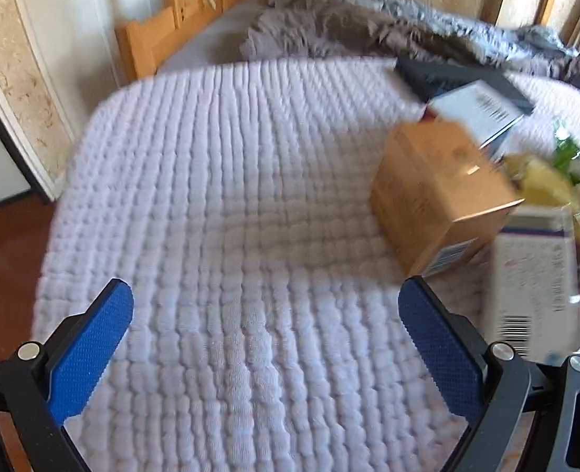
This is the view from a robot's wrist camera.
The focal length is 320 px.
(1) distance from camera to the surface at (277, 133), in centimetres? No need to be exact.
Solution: Around 23 cm
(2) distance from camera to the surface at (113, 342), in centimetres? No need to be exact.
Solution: Around 9 cm
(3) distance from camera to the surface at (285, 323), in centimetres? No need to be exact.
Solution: Around 16 cm
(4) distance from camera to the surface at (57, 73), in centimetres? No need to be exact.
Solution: Around 91 cm
